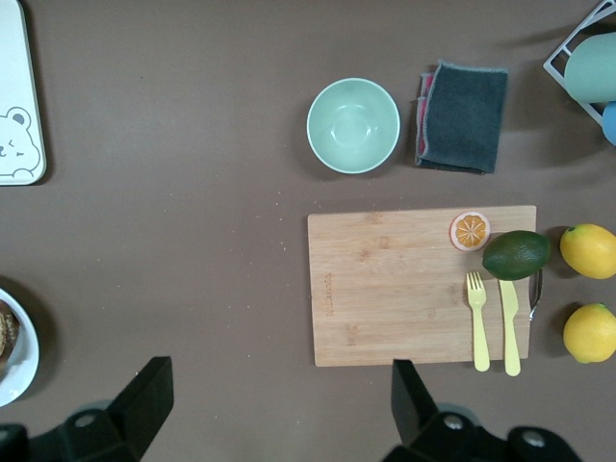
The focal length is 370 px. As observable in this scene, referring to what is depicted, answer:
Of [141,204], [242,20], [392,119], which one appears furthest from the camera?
[141,204]

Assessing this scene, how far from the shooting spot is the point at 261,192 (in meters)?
0.551

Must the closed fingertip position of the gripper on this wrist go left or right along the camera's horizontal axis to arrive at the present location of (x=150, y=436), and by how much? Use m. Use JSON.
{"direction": "left", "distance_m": 0.046}

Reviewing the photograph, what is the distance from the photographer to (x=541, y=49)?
50.7cm

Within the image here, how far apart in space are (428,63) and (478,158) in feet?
0.491

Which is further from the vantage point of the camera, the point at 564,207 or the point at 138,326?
the point at 138,326

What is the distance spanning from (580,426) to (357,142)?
1.912 ft

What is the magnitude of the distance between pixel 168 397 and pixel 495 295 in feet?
1.723

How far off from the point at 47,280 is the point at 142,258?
0.162m

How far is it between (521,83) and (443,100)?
118 mm

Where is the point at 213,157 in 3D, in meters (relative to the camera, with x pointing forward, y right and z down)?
(0.545, -0.142, -0.110)

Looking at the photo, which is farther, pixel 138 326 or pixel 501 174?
pixel 138 326

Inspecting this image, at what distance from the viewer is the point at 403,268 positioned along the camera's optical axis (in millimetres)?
549

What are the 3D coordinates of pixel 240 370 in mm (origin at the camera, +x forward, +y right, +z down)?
(600, -114, 222)

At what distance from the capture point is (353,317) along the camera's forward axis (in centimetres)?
56.5

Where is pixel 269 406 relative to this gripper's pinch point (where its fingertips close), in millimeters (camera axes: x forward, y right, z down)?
(446, -57, 227)

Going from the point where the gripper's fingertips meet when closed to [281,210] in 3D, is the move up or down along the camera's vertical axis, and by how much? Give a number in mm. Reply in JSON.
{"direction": "up", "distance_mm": 93}

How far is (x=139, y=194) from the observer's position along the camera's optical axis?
55.7 cm

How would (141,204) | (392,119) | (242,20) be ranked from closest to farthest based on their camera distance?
(392,119)
(242,20)
(141,204)

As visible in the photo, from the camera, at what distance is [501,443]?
0.335ft

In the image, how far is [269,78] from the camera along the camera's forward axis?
0.524m

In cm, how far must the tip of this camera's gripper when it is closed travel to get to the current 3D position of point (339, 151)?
40.0

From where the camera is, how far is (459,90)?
504mm

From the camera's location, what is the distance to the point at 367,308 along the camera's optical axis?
562 mm

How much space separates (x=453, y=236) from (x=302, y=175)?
236 mm

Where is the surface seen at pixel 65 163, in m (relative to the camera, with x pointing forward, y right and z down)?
(0.552, -0.366, -0.104)

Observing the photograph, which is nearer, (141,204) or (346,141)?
(346,141)
